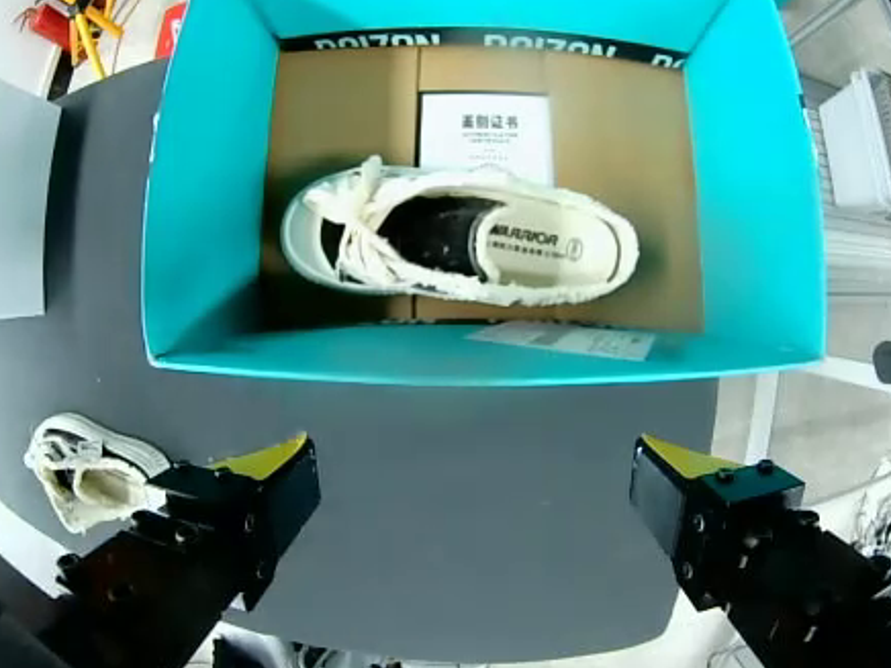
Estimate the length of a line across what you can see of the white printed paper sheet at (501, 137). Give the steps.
Actual span: about 11.1 cm
Endpoints: (420, 134), (551, 139)
Span in the image = sqrt((551 - 420)^2 + (139 - 134)^2) = 131 px
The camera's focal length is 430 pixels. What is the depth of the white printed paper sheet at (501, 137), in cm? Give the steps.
Depth = focal length * actual span / span in the image = 430 * 11.1 / 131 = 36.4 cm
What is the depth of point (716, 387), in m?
0.351
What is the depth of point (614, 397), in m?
0.348
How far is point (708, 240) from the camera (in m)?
0.332
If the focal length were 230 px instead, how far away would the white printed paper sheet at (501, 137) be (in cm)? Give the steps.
Depth = focal length * actual span / span in the image = 230 * 11.1 / 131 = 19.5 cm
